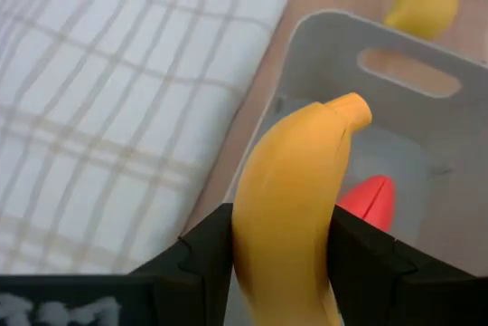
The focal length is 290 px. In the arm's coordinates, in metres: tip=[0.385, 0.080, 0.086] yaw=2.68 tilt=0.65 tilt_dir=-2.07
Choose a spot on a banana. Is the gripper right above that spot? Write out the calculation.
Banana: at (292, 204)
Spot straight below the gripper: (275, 211)
Offset right in the image: about 0.001 m
Offset up in the image: about 0.000 m
Image right, in the arm's axes = (cos(yaw), sin(yaw)) = (cos(2.68), sin(2.68)) = (-0.895, 0.445)
Image up, in the arm's axes = (-sin(yaw), cos(yaw)) = (-0.445, -0.895)
Move = offset right * image right + offset up * image up = 0.001 * (-0.895, 0.445) + 0.000 * (-0.445, -0.895) = (-0.001, 0.000) m
Target = tip + move = (0.385, 0.080) + (-0.001, 0.000) = (0.384, 0.080) m
Distance to move = sqrt((-0.001)^2 + 0.000^2) = 0.001 m
Lined up (within 0.02 m)? 0.001 < 0.02, so yes
